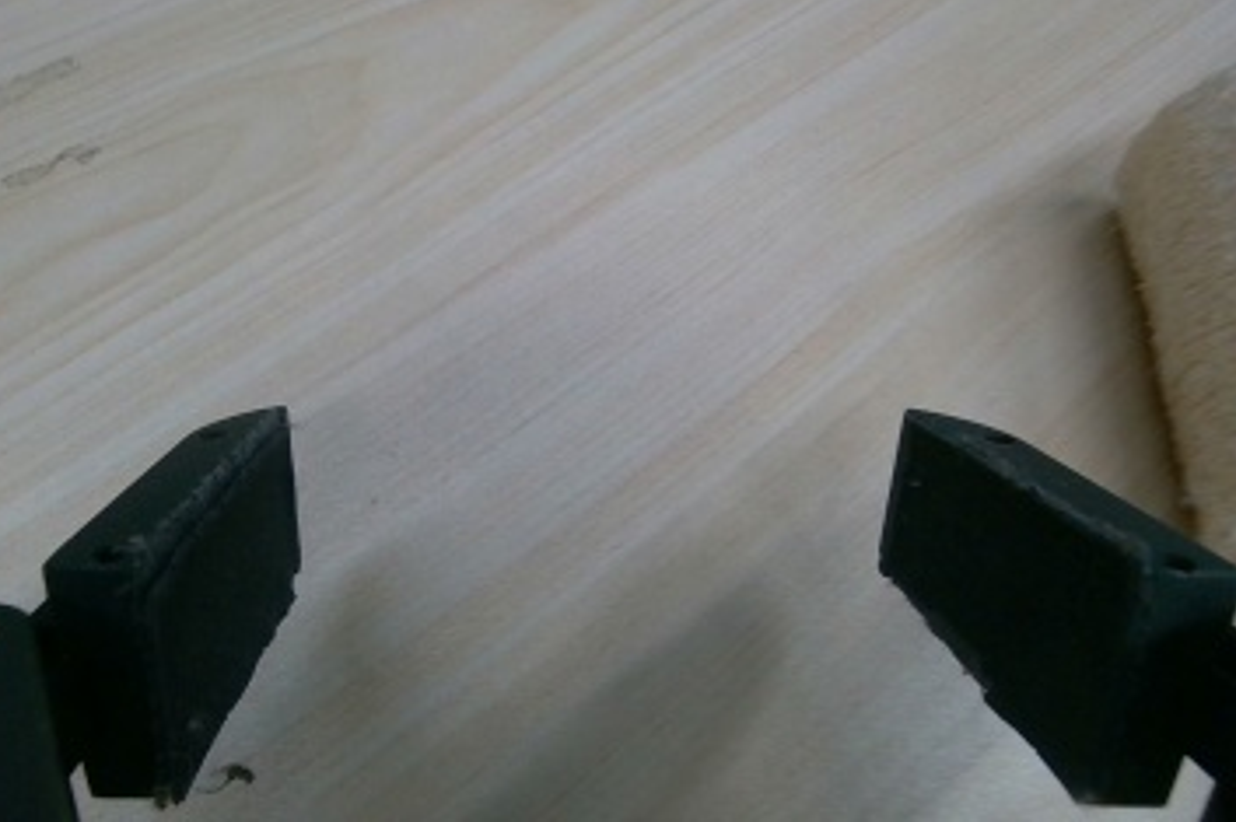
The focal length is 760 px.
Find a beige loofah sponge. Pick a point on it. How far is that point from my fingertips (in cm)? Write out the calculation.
Where the fingertips would meet: pixel (590, 453), depth ≈ 11.4 cm
Beige loofah sponge: pixel (1192, 180), depth ≈ 12.4 cm
Forward = object depth - fingertip depth = 12.4 - 11.4 = 1.0 cm
Right of the fingertips ≈ 10.0 cm
Down from the fingertips ≈ -4.4 cm
Total distance = √(forward² + right² + down²) = √(1.0² + 10.0² + (-4.4)²) = 11.0 cm
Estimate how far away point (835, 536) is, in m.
0.124
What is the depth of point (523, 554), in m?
0.121
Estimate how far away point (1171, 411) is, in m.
0.127
